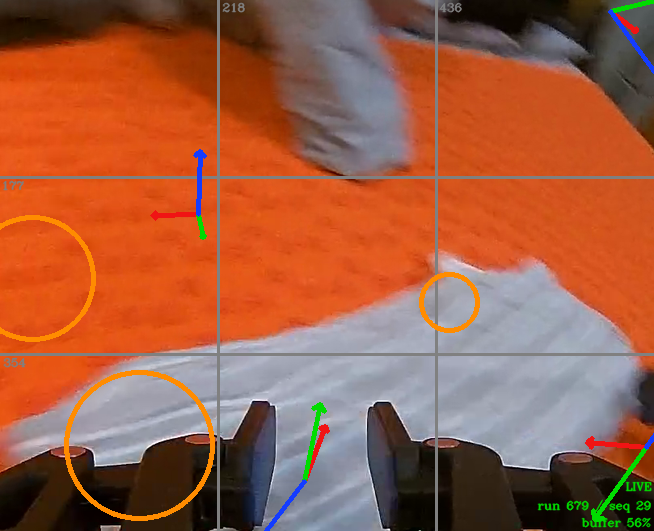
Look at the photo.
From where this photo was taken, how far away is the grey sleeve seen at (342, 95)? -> 0.339 meters
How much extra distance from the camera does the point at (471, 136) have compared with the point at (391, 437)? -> 0.343 meters
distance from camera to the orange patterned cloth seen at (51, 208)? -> 0.262 meters
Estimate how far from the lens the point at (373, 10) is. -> 0.387 meters
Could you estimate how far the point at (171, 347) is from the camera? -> 0.245 meters
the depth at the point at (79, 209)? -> 0.268 meters
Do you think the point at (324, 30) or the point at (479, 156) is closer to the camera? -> the point at (324, 30)
